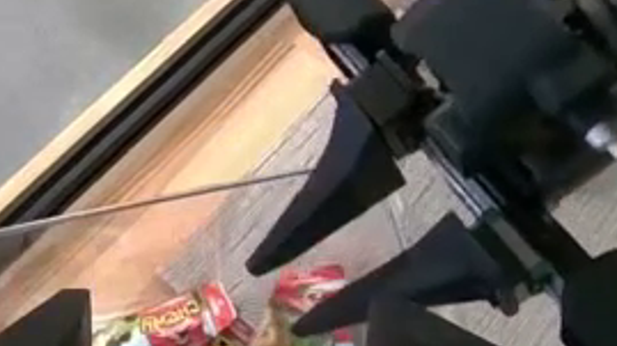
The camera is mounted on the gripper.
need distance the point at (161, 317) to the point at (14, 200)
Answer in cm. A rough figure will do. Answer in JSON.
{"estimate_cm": 13}
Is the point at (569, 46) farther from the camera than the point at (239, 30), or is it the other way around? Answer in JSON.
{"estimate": "point at (239, 30)"}
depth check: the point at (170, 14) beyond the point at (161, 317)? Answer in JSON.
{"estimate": true}
